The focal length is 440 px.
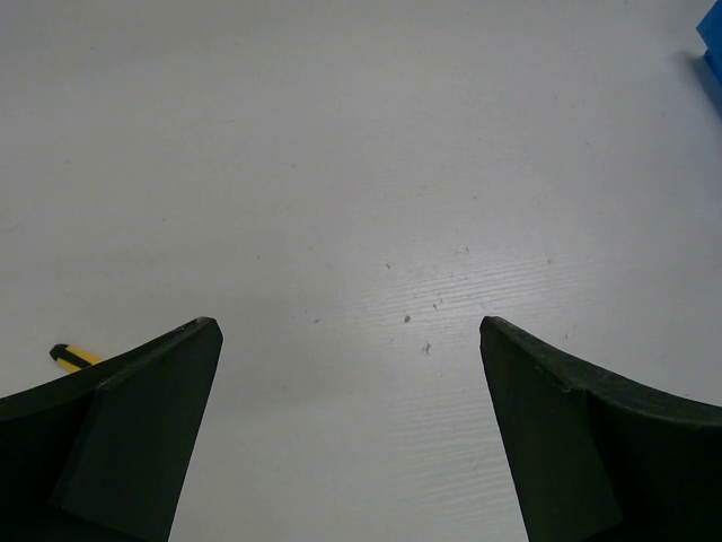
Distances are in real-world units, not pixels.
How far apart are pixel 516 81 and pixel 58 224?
1.448ft

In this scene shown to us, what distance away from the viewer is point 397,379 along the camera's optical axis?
1.069 ft

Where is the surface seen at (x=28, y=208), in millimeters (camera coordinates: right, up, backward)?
(-292, 60, -380)

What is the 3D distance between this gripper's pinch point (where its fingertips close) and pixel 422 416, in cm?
19.2

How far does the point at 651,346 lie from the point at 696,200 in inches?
5.81

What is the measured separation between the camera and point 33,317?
1.123ft

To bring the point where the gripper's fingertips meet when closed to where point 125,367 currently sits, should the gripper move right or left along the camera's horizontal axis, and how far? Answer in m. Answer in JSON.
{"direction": "left", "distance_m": 0.048}

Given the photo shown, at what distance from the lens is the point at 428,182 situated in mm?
390

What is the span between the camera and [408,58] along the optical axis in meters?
0.444

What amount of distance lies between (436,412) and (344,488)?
82 millimetres

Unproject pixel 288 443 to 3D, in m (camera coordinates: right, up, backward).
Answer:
(-0.053, -0.116, -0.309)

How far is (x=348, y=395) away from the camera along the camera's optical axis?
322 mm

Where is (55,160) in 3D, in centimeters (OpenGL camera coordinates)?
(-28.1, 10.6, -39.8)

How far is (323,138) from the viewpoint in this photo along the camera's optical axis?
1.336 feet

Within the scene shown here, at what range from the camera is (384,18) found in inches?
18.33

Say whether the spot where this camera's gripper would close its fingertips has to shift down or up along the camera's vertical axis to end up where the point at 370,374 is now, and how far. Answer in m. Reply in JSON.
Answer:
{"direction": "down", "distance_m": 0.055}

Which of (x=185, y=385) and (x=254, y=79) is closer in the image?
(x=185, y=385)

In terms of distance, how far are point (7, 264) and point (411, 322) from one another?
33.4 cm

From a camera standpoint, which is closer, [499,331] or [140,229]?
[499,331]

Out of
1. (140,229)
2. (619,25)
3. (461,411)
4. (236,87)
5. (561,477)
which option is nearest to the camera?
(561,477)

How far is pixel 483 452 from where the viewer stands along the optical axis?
0.307 meters

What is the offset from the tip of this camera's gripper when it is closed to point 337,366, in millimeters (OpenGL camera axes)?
(-14, -50, -180)

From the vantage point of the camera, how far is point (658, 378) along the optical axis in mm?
325

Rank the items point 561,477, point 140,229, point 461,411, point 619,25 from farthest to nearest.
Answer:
point 619,25
point 140,229
point 461,411
point 561,477

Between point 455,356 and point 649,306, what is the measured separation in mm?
162

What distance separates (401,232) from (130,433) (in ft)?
0.972
